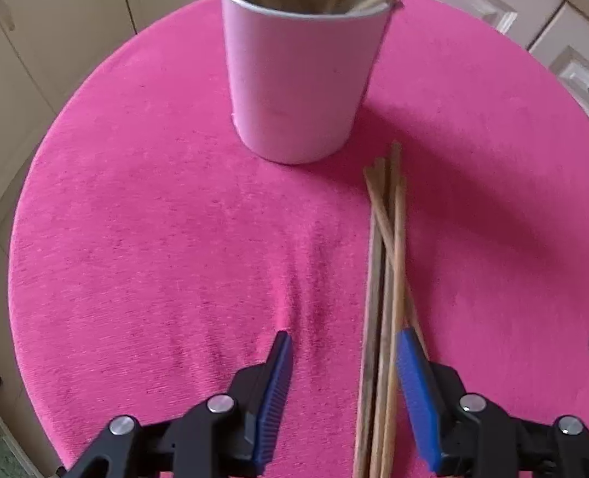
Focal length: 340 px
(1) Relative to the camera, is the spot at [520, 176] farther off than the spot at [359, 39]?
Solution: Yes
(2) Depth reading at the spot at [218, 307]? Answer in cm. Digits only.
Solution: 17.6
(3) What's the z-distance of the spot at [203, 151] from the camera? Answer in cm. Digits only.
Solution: 20.8
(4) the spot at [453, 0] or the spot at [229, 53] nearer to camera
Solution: spot at [229, 53]
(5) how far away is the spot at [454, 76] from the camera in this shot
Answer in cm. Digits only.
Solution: 24.8
